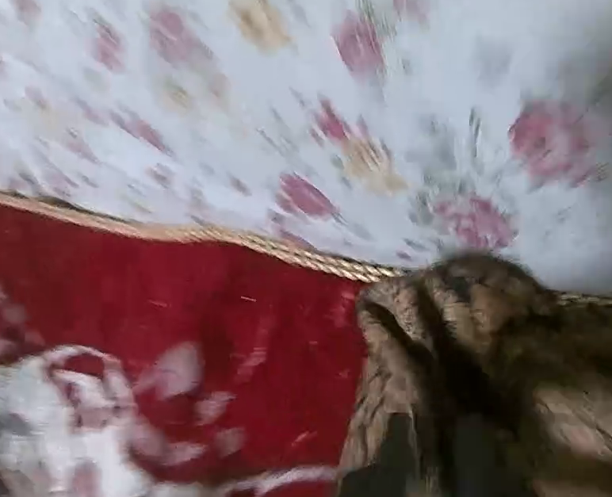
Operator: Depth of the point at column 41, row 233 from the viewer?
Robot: 37.6 centimetres
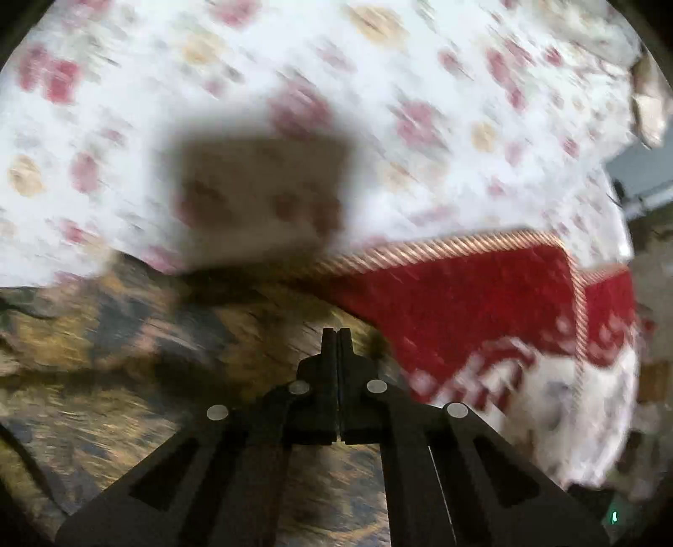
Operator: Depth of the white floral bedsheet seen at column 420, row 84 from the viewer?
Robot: 9.5 centimetres
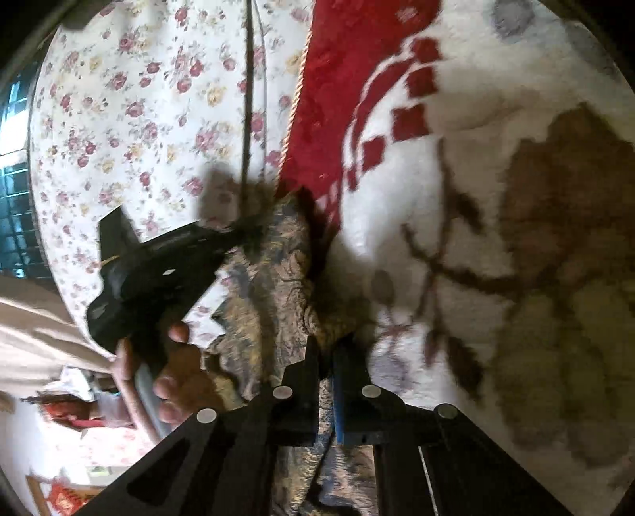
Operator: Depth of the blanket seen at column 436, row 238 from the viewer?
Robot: 10.1 centimetres
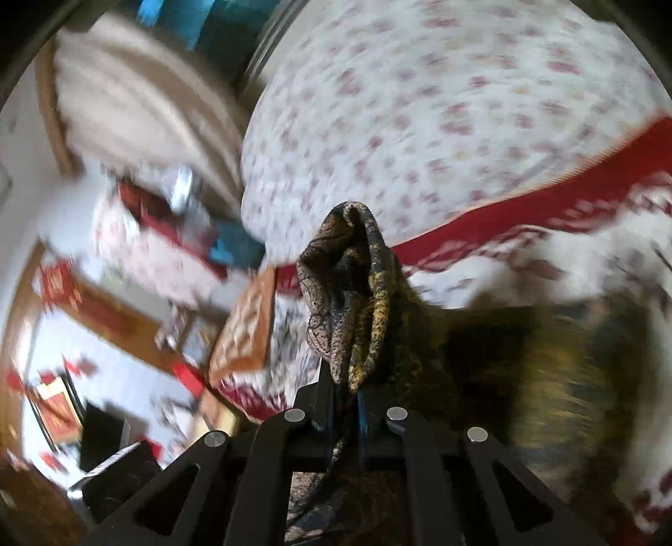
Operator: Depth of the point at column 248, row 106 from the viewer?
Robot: 77.0 centimetres
